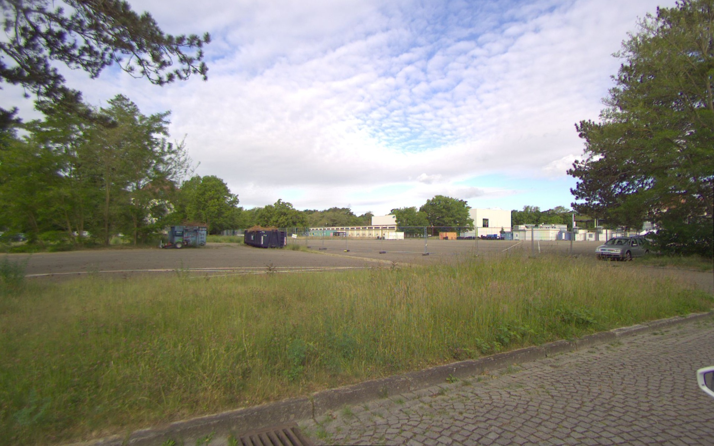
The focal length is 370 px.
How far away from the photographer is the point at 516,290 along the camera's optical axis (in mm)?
6325

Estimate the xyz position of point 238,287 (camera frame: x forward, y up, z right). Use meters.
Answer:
(7.27, -1.17, -2.40)

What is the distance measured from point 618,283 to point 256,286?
7.22m

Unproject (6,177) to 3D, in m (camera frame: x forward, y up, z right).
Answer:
(23.32, 2.95, -22.50)

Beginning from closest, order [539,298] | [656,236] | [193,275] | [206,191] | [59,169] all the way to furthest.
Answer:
[539,298], [193,275], [656,236], [59,169], [206,191]

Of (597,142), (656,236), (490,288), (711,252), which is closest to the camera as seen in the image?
(490,288)

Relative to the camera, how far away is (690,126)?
17332 millimetres

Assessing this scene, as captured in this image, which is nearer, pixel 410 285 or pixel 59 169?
pixel 410 285

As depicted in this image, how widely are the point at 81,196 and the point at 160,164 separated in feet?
17.5

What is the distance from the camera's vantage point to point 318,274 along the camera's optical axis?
8972mm

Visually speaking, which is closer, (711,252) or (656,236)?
(711,252)

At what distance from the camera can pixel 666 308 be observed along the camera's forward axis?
7.34 metres

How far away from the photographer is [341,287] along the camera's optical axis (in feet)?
24.8

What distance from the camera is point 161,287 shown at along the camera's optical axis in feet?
22.7

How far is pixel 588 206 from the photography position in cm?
2764

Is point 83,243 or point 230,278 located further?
point 83,243

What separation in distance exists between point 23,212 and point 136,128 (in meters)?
9.49

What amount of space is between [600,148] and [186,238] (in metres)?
29.6

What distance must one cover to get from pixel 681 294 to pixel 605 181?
2154cm

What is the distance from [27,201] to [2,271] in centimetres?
2308

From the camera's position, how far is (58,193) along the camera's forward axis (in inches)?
979

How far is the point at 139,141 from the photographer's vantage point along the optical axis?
2610 centimetres

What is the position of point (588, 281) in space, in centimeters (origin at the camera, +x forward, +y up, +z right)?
(772, -114, 481)
